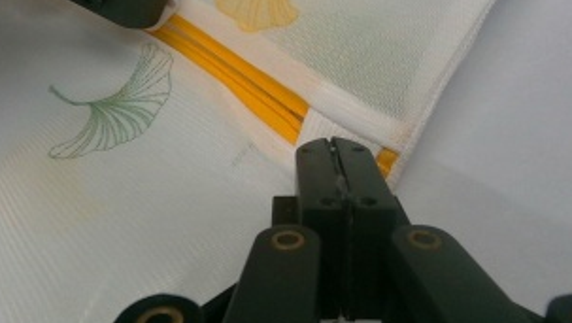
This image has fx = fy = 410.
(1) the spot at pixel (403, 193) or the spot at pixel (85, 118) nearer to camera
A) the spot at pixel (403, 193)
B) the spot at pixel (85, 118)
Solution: A)
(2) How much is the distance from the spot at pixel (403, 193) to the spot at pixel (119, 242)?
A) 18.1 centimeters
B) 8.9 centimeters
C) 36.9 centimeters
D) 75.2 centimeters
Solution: B)
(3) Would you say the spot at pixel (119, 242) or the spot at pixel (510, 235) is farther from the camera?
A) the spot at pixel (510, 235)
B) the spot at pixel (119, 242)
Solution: B)
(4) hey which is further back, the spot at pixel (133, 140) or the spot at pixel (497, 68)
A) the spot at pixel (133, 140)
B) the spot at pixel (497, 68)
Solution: A)
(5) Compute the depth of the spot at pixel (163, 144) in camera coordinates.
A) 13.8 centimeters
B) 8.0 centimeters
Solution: A)
